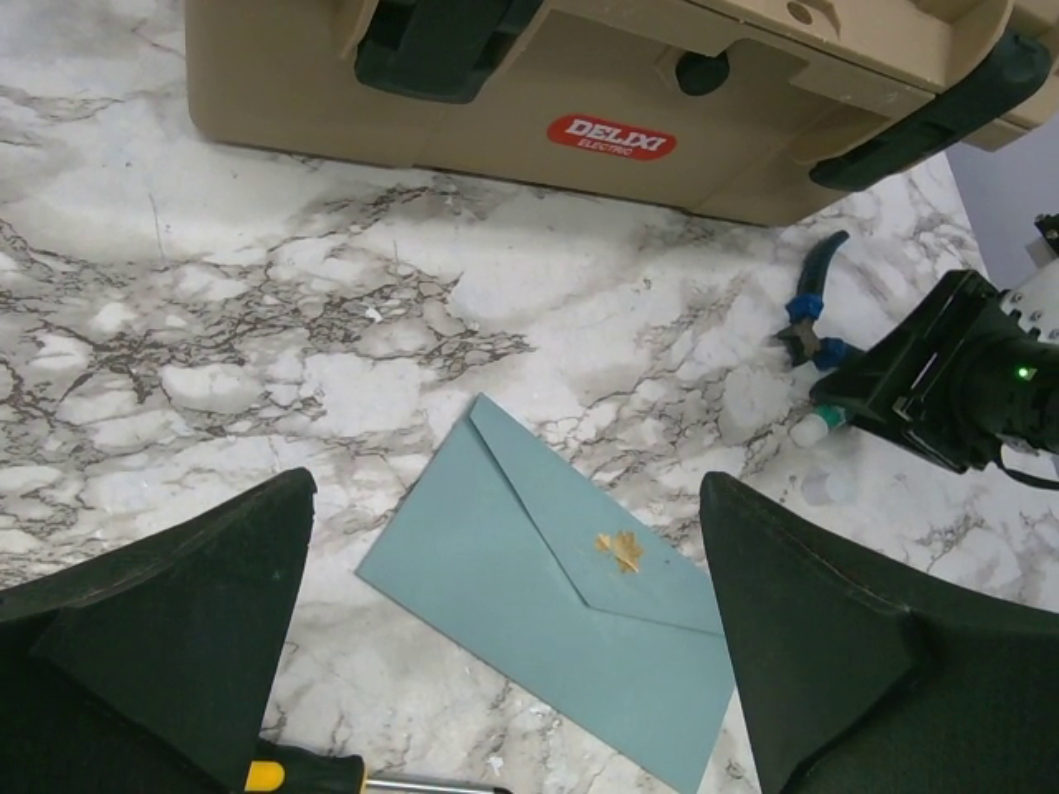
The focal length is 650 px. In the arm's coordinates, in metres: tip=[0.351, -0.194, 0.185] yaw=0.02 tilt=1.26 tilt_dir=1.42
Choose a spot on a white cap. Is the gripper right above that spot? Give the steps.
White cap: at (811, 430)
Where the gripper would land: (341, 557)
Offset right in the image ≈ 0.316 m
Offset up in the image ≈ 0.104 m
Image right, in the arm's axes = (cos(yaw), sin(yaw)) = (cos(0.02), sin(0.02)) = (1.000, 0.020)
Image up, in the arm's axes = (-sin(yaw), cos(yaw)) = (-0.020, 1.000)
Move = offset right × image right + offset up × image up = 0.316 × (1.000, 0.020) + 0.104 × (-0.020, 1.000) = (0.314, 0.110) m
Target = tip + move = (0.351, -0.194) + (0.314, 0.110) = (0.665, -0.084) m
Length of the move = √(0.314² + 0.110²) = 0.333 m
Lined up (within 0.02 m)? 0.333 ≥ 0.02, so no
